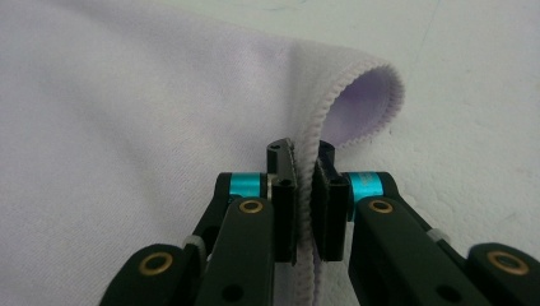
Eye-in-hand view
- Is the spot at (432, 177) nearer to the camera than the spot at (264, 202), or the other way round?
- the spot at (264, 202)
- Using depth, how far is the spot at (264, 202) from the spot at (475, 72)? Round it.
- 13 cm
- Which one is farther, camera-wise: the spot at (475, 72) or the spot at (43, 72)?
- the spot at (43, 72)
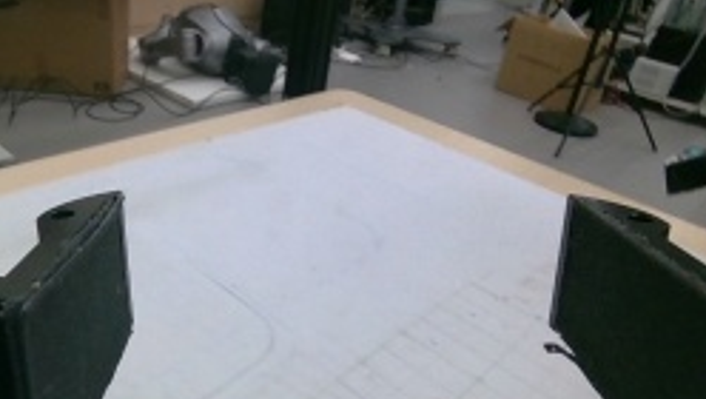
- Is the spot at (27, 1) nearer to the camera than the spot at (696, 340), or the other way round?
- the spot at (696, 340)
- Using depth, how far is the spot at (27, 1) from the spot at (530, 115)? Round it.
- 214 cm
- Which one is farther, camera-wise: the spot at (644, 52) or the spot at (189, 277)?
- the spot at (644, 52)
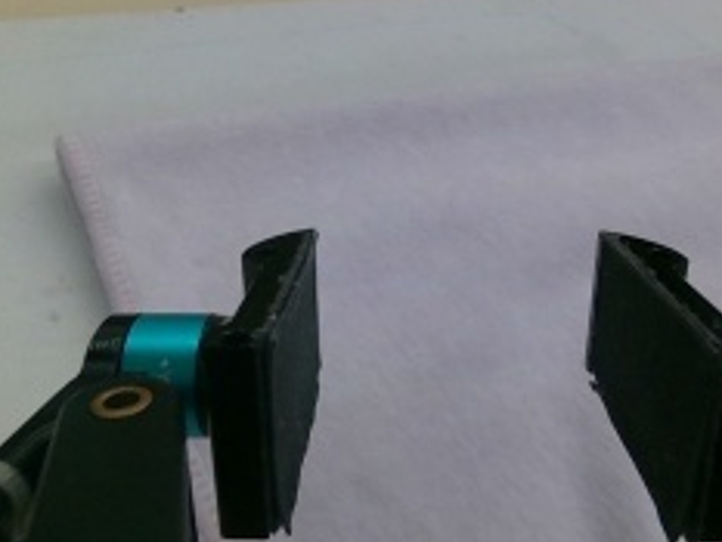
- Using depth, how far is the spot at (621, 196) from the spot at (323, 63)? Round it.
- 13 cm
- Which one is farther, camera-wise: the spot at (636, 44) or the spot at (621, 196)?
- the spot at (636, 44)
